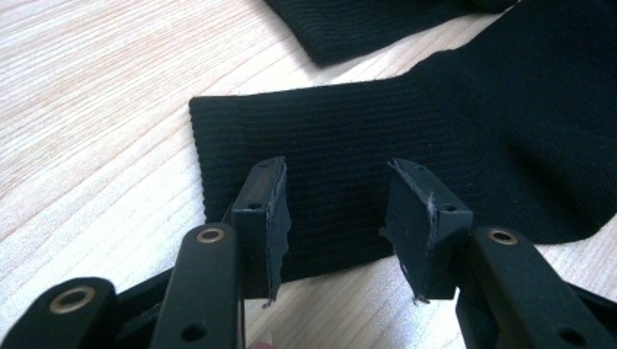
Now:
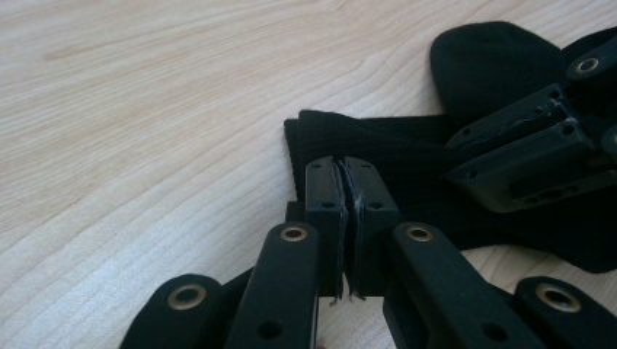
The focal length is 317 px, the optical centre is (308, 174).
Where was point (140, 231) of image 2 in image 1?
[78, 231]
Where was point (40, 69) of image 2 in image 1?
out of view
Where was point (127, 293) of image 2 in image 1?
hidden
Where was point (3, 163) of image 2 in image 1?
out of view
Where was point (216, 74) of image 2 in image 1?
[159, 33]
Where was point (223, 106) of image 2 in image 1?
[170, 71]
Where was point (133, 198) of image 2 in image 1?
[67, 191]
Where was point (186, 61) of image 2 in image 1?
[122, 20]
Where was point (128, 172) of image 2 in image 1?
[59, 160]
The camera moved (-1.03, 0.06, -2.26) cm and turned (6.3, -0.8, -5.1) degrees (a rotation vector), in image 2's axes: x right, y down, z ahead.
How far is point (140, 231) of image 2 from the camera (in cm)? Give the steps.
Match in image 1: (78, 231)
Lens distortion: small
With the camera's turn undone = (78, 231) rotated by (-6.3, 0.8, 5.1) degrees = (74, 246)
Disparity in x = 74 - 140 = -66 px
Pixels from centre = 74 - 308 = -234 px
Depth = (focal length · move right - pixels from centre · move ahead) / disparity = (317 · (-1.03) - (-234) · (-2.26)) / (-66) = (-326.51 - 528.84) / (-66) = -855.35 / (-66) = 13.0 cm
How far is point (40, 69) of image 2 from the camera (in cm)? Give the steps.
Match in image 1: out of view, so can't triangulate
Depth ≈ 16.6 cm
